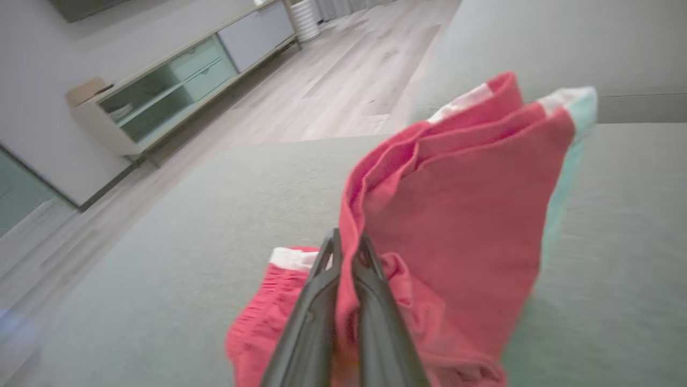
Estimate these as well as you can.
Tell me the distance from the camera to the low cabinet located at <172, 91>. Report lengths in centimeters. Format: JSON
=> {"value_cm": 183.7}
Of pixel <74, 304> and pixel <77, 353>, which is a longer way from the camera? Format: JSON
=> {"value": "pixel <74, 304>"}
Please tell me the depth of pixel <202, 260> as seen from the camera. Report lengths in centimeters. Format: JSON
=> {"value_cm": 32.8}
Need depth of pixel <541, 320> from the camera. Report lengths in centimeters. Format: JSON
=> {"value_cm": 16.5}
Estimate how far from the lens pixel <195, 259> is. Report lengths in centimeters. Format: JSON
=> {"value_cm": 33.4}
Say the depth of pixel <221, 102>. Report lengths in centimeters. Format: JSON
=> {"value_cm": 237.4}
